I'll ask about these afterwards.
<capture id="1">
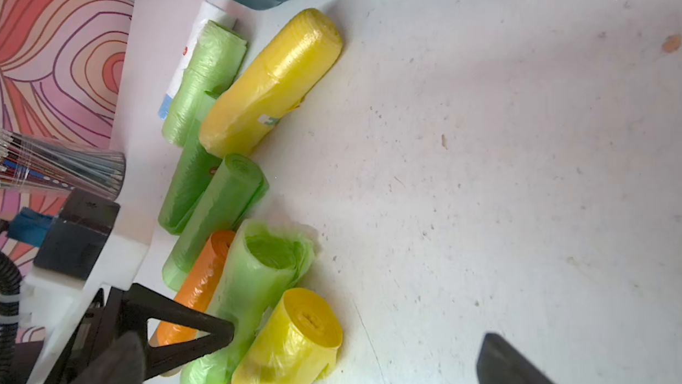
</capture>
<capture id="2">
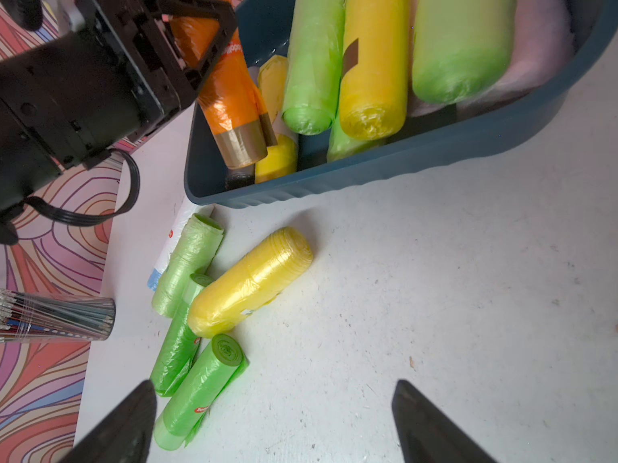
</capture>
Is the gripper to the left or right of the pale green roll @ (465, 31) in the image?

left

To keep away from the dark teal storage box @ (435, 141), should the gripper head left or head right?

left

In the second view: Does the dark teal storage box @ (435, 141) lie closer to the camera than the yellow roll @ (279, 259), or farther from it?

closer

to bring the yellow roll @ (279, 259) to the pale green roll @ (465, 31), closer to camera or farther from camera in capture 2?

closer

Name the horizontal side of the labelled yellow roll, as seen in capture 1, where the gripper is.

right

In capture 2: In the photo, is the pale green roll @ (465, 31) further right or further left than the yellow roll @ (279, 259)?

right

